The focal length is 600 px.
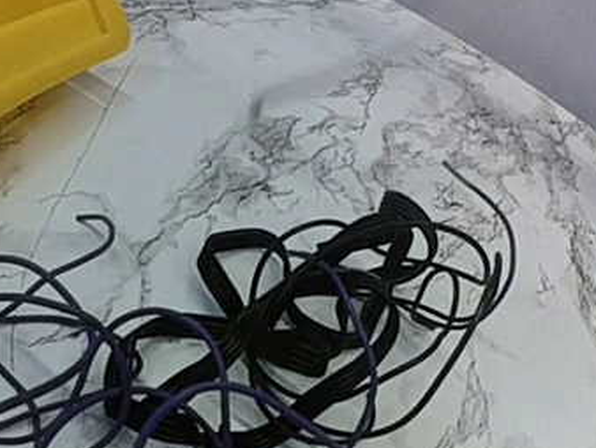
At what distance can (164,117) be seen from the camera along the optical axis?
0.255 m

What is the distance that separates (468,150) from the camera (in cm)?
34.5

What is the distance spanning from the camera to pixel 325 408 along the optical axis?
157mm

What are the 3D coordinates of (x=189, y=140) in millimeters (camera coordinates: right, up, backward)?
(-45, 36, -249)

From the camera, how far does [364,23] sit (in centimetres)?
44.8

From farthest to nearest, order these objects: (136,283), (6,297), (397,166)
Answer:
(397,166) > (136,283) > (6,297)

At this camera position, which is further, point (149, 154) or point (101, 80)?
point (101, 80)

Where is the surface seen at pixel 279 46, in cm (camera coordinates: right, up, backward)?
(-1.0, 10.8, -35.4)

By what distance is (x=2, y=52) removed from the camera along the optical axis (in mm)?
181

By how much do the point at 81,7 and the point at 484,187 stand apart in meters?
0.221

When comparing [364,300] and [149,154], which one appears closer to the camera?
[364,300]

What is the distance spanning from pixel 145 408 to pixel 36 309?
0.158 feet

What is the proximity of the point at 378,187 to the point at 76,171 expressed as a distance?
0.443ft

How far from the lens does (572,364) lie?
23.7cm

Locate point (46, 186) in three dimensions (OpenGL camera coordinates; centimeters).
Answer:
(-8.9, 1.5, -20.0)

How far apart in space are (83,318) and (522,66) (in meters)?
0.531

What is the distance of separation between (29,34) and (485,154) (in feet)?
0.866

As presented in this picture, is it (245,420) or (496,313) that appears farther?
(496,313)

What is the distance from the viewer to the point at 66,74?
20.9 centimetres

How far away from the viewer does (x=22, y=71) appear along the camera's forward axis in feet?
0.614

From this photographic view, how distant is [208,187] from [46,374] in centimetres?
10.4

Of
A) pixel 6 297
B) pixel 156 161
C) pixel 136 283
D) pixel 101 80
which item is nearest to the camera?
pixel 6 297

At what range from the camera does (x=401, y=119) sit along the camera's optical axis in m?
0.340
